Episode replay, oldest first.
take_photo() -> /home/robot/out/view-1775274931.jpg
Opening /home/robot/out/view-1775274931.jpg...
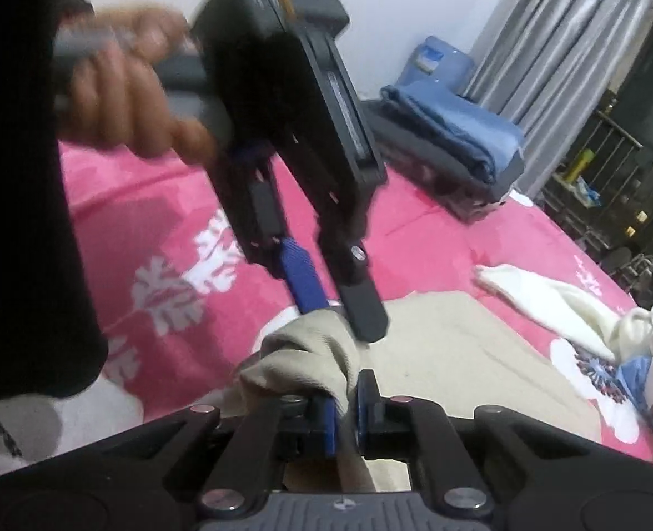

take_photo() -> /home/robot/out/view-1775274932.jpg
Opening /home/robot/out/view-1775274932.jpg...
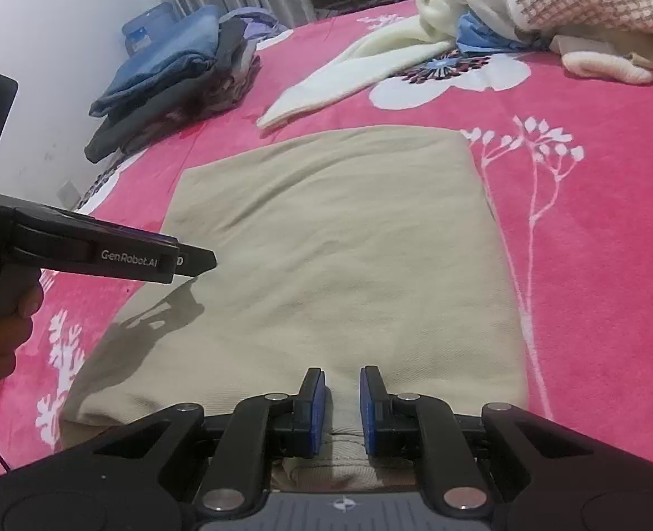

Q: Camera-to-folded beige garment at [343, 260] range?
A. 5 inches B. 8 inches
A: B
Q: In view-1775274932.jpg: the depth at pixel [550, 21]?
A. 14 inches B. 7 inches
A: A
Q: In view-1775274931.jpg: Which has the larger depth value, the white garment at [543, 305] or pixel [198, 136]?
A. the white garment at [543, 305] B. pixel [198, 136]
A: A
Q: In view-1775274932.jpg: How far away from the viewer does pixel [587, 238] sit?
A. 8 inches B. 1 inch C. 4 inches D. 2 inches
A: A
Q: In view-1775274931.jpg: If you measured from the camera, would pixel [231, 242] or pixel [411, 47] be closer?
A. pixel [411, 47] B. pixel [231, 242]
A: B
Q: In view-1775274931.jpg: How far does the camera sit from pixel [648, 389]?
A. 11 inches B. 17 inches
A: B
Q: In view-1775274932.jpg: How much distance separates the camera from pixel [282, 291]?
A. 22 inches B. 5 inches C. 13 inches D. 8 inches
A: D
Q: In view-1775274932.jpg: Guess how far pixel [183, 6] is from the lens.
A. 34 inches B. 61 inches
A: B
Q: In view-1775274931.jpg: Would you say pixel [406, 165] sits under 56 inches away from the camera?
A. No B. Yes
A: B
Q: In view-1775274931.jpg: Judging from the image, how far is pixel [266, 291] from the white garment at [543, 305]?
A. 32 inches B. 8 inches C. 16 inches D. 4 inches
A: C
